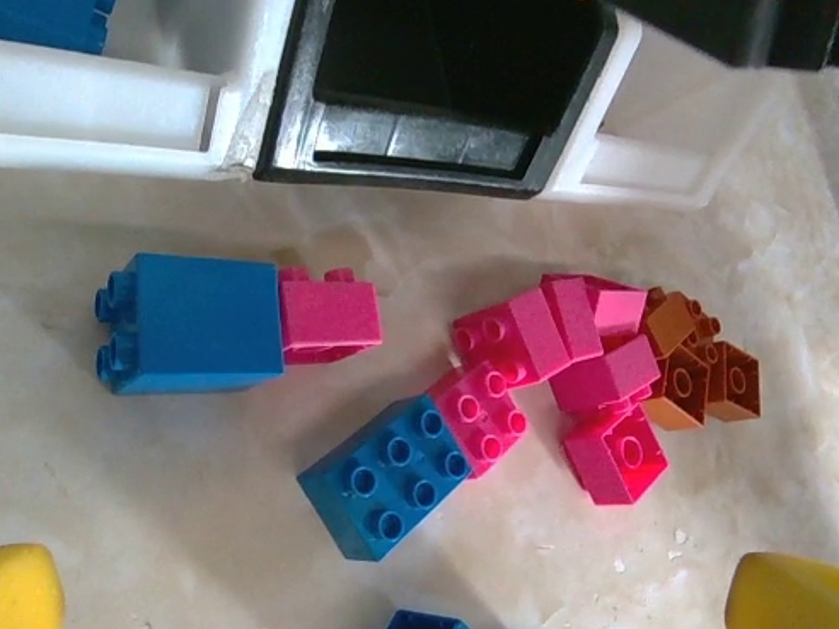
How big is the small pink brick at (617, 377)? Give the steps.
True size ≈ 4.3 cm
Edges: (558, 402), (656, 361)
Apparent size = √((656 - 558)² + (402 - 361)²) = 106 px
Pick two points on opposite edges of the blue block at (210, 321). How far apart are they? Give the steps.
True size ≈ 4.5 cm
Edges: (110, 324), (278, 319)
Apparent size = √((278 - 110)² + (324 - 319)²) = 168 px
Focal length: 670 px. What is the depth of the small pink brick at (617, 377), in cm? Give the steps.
Depth = focal length · true size / apparent size = 670 · 4.3 / 106 = 27.2 cm
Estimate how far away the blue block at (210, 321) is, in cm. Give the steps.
Depth = focal length · true size / apparent size = 670 · 4.5 / 168 = 17.9 cm
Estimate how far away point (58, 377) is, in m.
0.18
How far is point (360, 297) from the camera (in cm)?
20.1
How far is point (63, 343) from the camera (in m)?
0.18
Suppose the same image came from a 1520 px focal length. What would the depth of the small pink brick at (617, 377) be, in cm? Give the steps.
Depth = focal length · true size / apparent size = 1520 · 4.3 / 106 = 61.7 cm
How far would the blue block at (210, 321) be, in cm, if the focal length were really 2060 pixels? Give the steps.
Depth = focal length · true size / apparent size = 2060 · 4.5 / 168 = 55.2 cm
